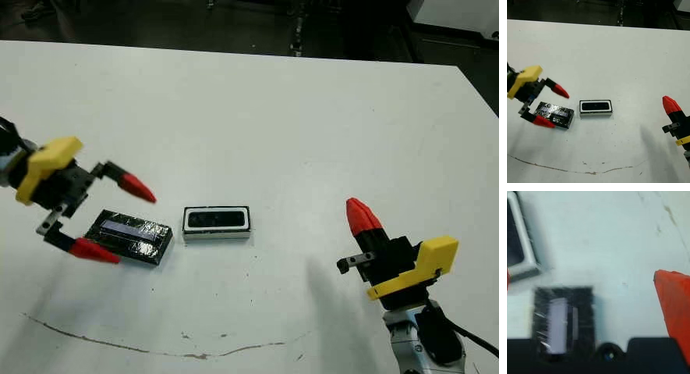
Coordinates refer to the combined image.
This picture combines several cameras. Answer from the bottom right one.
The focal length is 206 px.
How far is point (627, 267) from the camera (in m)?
0.214
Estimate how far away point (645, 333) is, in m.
0.193
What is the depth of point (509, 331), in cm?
19.2
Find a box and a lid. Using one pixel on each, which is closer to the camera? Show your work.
Box: pixel (507, 240), depth ~ 19.8 cm
Lid: pixel (563, 323), depth ~ 16.6 cm
Comparison: 16.6 < 19.8
Answer: lid
